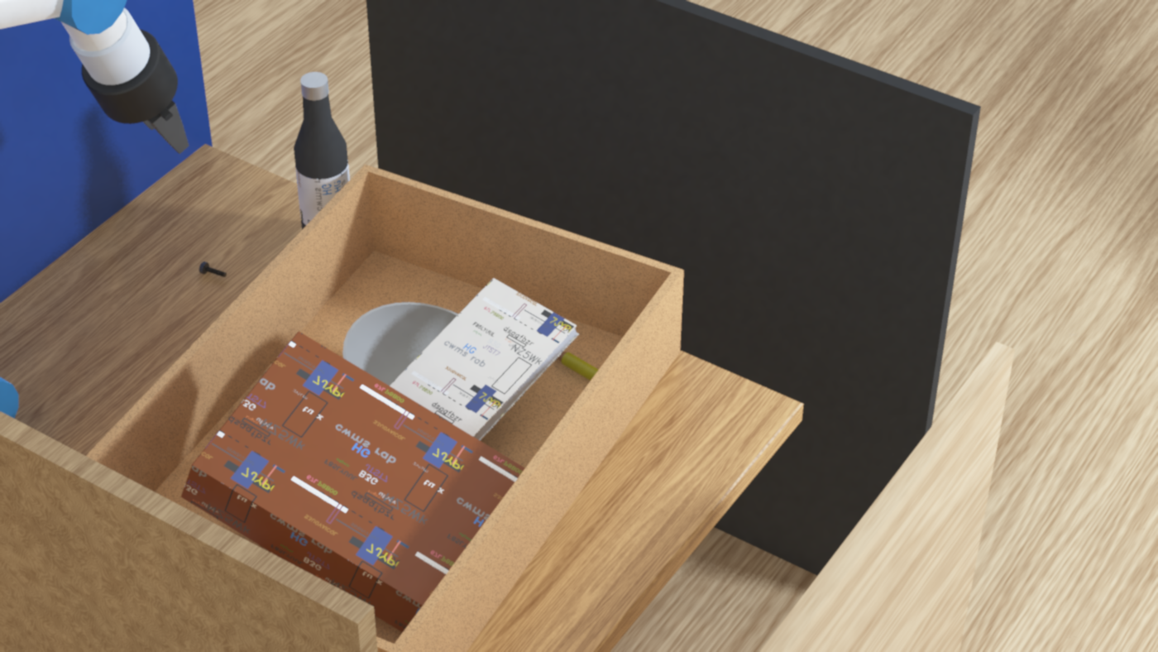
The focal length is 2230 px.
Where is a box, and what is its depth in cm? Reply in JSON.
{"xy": [349, 480], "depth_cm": 217.2}
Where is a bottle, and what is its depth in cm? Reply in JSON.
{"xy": [318, 150], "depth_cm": 249.4}
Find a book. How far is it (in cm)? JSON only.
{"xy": [486, 358], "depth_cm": 234.0}
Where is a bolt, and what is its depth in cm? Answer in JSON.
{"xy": [208, 269], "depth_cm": 256.2}
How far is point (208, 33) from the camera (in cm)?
412.9
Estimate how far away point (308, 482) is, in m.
2.155
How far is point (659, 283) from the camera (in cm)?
240.8
